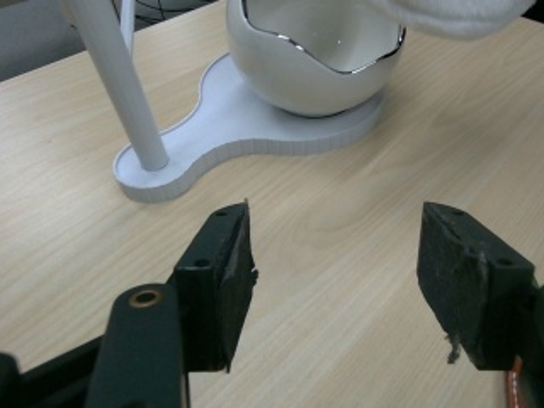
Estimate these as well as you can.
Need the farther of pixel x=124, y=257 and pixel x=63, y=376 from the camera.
pixel x=124, y=257
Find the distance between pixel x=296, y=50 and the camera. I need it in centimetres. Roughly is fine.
~23 cm
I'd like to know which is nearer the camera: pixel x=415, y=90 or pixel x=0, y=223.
pixel x=0, y=223
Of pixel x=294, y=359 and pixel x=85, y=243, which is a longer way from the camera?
pixel x=85, y=243
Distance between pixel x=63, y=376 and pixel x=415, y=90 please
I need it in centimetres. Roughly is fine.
~36 cm
